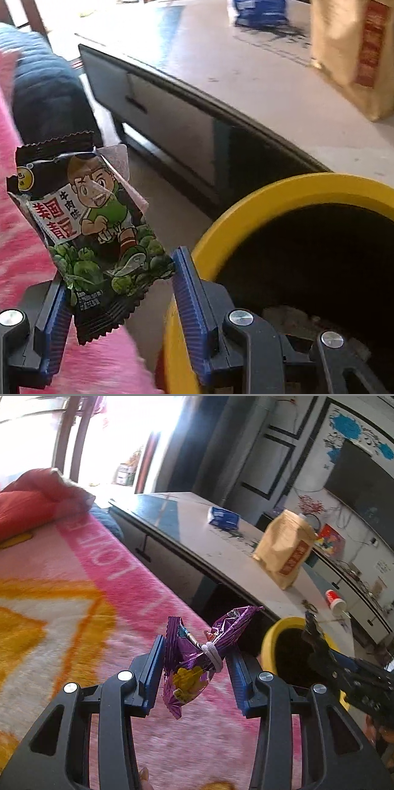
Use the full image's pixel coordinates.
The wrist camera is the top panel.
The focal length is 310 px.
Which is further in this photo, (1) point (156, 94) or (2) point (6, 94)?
(1) point (156, 94)

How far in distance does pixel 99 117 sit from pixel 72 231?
125.9 cm

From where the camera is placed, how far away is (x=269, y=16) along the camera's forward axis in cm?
70.9

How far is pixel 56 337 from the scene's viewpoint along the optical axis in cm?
7.6

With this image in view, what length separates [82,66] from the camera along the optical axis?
2.998ft

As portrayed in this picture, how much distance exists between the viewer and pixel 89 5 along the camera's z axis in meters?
2.294

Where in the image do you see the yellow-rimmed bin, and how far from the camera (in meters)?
[323,189], 0.271 meters

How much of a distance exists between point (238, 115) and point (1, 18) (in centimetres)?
140.1

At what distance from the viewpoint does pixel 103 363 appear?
142mm

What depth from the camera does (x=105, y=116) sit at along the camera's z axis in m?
1.233

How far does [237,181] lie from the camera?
0.608 metres

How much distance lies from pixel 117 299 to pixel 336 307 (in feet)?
1.173

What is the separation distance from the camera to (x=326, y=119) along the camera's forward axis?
46.9 cm

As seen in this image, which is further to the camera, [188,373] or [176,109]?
[176,109]

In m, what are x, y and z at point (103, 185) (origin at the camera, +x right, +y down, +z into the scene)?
(-0.036, -0.004, 0.116)

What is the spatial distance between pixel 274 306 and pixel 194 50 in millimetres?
549

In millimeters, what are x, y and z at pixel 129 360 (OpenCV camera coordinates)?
(-34, 94, 159)

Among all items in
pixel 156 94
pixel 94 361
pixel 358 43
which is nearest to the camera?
pixel 94 361
